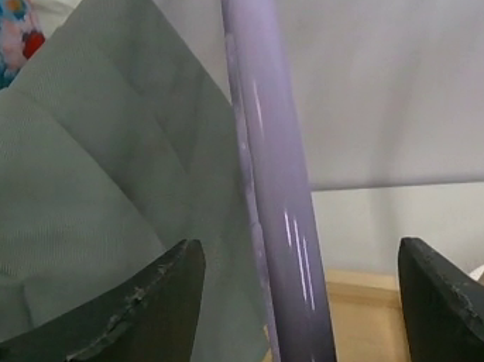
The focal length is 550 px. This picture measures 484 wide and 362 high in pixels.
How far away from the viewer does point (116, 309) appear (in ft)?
0.321

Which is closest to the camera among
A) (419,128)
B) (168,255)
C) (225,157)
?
(168,255)

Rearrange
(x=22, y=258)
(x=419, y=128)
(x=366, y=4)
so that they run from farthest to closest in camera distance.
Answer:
(x=419, y=128) > (x=366, y=4) > (x=22, y=258)

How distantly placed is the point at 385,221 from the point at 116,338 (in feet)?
1.993

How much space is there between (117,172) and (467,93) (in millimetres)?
417

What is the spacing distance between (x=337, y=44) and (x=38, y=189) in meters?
0.342

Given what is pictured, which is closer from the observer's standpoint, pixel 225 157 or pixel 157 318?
pixel 157 318

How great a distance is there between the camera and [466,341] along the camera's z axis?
8.3 centimetres

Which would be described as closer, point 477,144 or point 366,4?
point 366,4

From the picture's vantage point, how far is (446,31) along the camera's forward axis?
49.0 centimetres

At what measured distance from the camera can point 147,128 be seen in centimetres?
29.4

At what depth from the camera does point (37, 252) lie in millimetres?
231

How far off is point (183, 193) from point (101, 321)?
0.219 m

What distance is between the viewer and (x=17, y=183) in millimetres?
241

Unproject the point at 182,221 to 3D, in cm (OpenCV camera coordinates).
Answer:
(-3.2, 2.1, 30.4)

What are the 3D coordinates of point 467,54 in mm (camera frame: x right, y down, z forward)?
(218, -124, 511)

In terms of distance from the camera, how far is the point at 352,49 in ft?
1.683

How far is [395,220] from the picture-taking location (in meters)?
0.660

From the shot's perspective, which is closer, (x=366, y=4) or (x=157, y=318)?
(x=157, y=318)

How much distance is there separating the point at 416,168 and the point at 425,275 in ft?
1.903

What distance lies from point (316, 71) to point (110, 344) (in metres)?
0.482

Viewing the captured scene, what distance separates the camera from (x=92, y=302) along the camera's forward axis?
10.3cm

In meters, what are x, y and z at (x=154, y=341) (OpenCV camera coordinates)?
(-0.016, 0.029, 0.102)
